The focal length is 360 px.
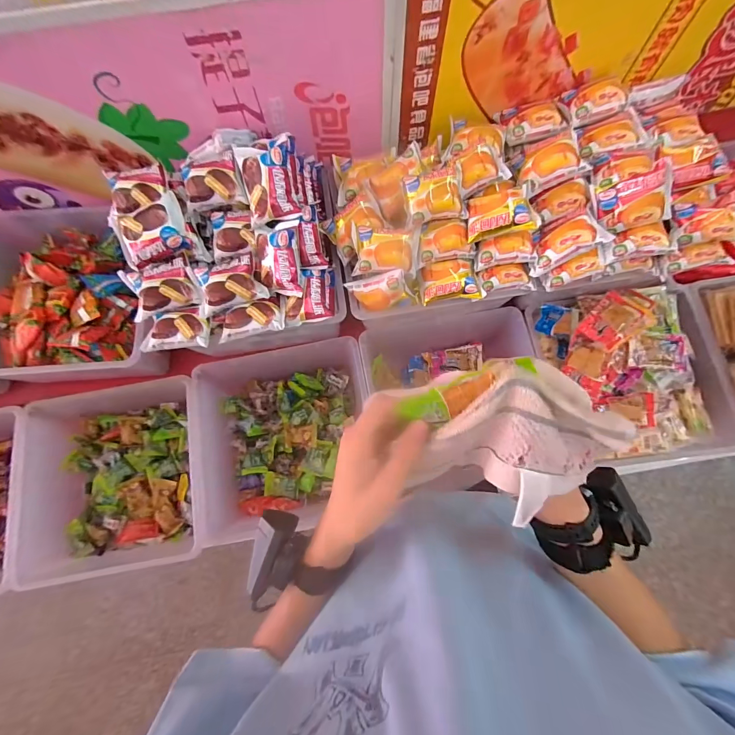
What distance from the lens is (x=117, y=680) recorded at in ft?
3.852

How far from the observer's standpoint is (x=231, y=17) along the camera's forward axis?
15.46 inches

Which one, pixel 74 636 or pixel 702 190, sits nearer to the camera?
pixel 702 190

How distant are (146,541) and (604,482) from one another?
2.327 feet

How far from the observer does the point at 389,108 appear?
0.540 m

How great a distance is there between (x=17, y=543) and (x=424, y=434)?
686mm

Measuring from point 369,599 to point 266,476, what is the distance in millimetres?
395

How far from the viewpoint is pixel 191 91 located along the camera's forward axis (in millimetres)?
463

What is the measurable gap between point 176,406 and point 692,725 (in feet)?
2.504

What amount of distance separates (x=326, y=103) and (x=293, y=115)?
0.053 metres

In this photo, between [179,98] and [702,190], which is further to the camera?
[702,190]

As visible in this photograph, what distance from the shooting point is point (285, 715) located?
0.738 feet

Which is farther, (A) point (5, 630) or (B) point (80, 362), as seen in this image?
(A) point (5, 630)

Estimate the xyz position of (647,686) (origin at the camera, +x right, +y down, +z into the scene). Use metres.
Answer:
(0.168, 0.192, 0.214)

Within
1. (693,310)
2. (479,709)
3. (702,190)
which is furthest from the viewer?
(693,310)

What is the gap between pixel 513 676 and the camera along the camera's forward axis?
19.9cm

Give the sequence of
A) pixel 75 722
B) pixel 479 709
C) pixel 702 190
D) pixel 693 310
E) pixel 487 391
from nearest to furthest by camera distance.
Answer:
pixel 479 709 → pixel 487 391 → pixel 702 190 → pixel 693 310 → pixel 75 722

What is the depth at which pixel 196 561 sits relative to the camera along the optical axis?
1.307m

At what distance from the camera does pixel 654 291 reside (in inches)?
24.63

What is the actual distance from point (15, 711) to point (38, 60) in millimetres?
1738

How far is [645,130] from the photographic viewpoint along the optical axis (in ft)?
1.630

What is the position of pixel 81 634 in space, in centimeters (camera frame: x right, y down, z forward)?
(-95.8, 89.6, 119.6)

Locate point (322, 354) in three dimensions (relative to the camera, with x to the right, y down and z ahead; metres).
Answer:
(-0.102, -0.029, 0.807)
